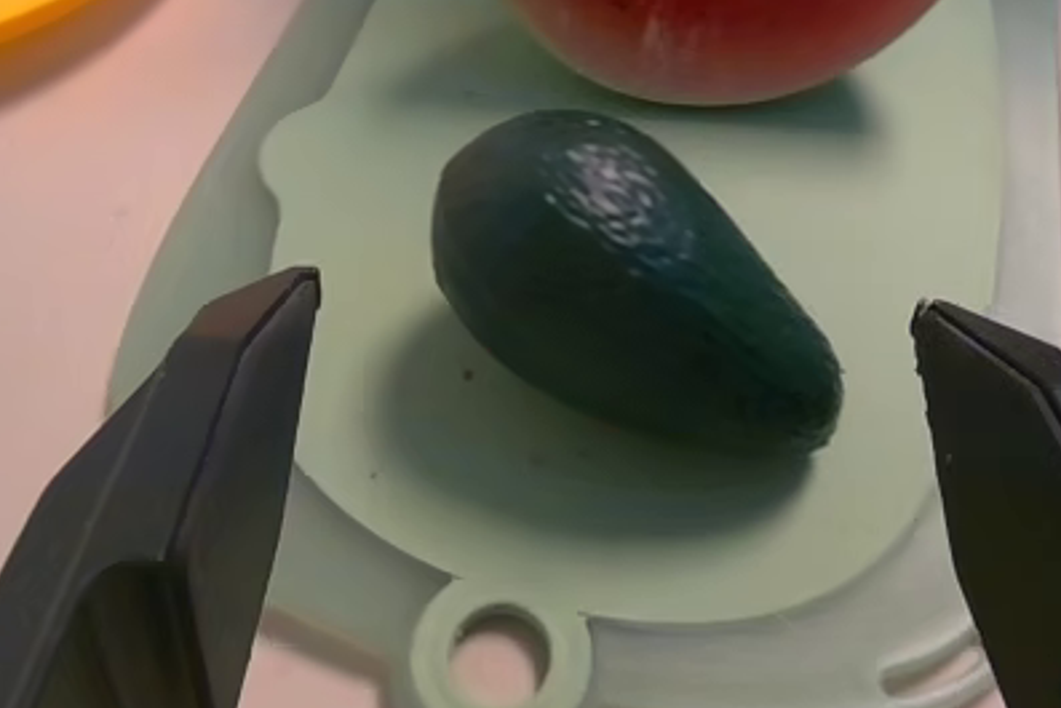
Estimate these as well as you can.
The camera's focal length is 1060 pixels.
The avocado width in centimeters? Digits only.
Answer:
4.5
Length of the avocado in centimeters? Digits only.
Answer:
7.9
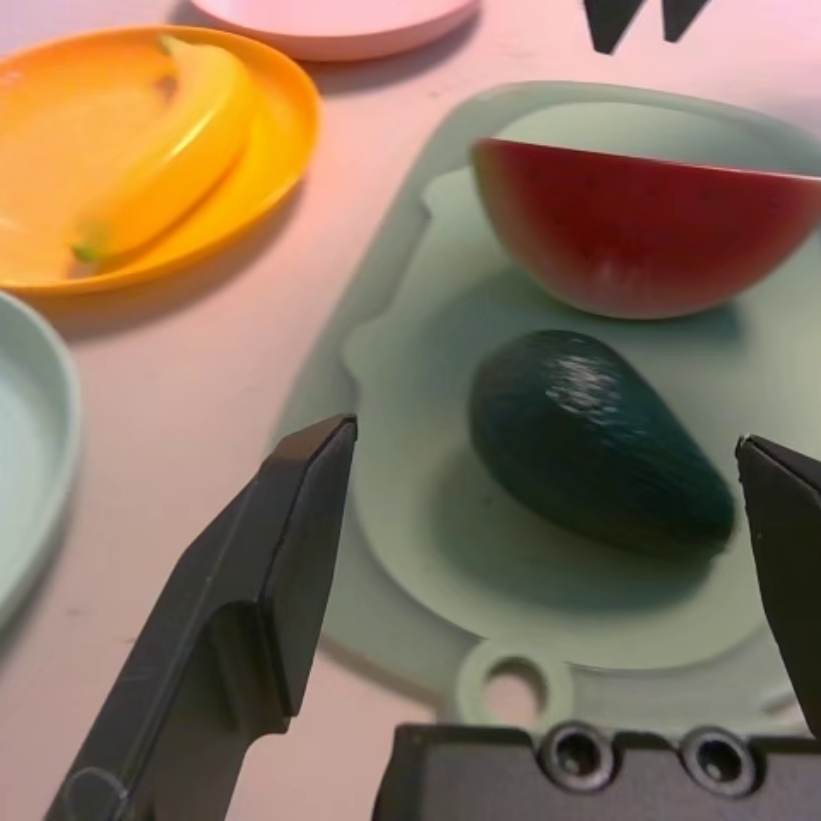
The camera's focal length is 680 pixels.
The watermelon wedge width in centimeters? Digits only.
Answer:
5.7
